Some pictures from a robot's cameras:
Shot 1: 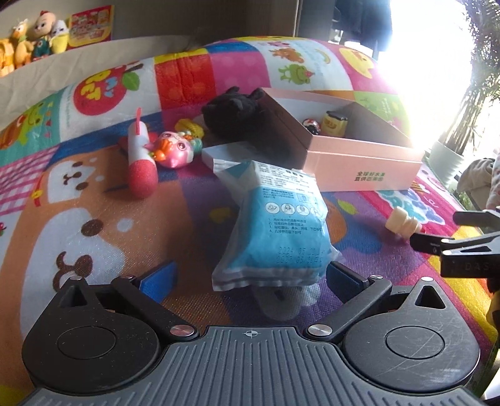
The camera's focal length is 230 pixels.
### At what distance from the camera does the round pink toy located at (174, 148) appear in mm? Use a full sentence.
The depth of the round pink toy located at (174, 148) is 236 mm.

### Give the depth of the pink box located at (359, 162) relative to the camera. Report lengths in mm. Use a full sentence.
The distance from the camera to the pink box located at (359, 162) is 237 mm.

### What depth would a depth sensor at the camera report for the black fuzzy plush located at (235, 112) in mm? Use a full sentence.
The black fuzzy plush located at (235, 112) is at a depth of 283 mm.

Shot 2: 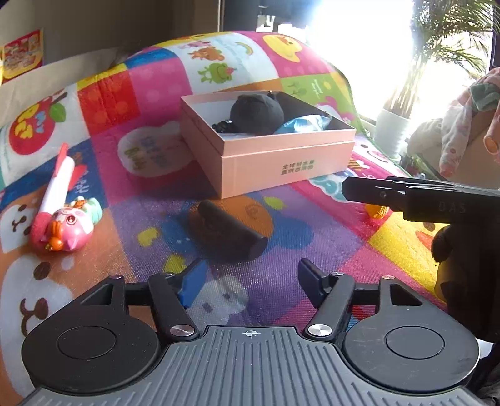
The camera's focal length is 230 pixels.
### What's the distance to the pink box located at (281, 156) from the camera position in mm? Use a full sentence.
The pink box located at (281, 156) is at a depth of 250 mm.

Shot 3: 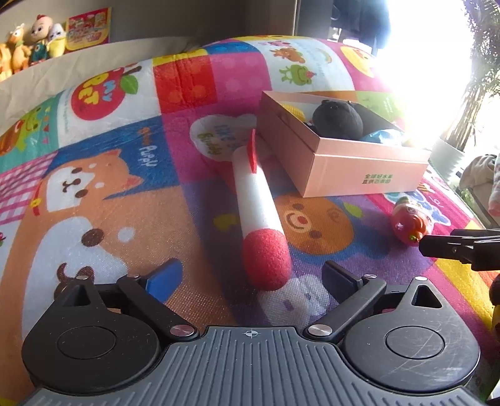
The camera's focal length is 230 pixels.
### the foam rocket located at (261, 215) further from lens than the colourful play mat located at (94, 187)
No

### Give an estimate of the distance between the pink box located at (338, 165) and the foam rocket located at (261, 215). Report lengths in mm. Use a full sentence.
Between the pink box located at (338, 165) and the foam rocket located at (261, 215), the distance is 109 mm.

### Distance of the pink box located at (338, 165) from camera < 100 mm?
No

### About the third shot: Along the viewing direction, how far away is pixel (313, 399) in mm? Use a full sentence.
Looking through the camera, pixel (313, 399) is about 36 mm away.

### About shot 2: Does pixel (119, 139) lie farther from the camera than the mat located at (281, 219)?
Yes

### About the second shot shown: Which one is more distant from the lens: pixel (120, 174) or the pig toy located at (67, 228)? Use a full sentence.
Out of pixel (120, 174) and the pig toy located at (67, 228), the one further from the camera is pixel (120, 174).

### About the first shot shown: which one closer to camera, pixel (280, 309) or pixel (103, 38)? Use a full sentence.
Between pixel (280, 309) and pixel (103, 38), the lens is nearest to pixel (280, 309).

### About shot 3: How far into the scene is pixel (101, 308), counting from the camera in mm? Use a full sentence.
From where the picture was taken, pixel (101, 308) is about 63 mm away.

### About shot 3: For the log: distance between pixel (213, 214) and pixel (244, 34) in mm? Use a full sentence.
The vector from pixel (213, 214) to pixel (244, 34) has a length of 965 mm.

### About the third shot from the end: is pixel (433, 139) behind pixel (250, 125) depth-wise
Yes

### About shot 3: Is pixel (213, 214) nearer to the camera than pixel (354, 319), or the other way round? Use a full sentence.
The nearer to the camera, of pixel (354, 319) and pixel (213, 214), is pixel (354, 319).

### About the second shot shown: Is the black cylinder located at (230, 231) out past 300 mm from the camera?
No

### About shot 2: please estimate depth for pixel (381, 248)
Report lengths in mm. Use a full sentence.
From the lens, pixel (381, 248) is about 211 mm away.

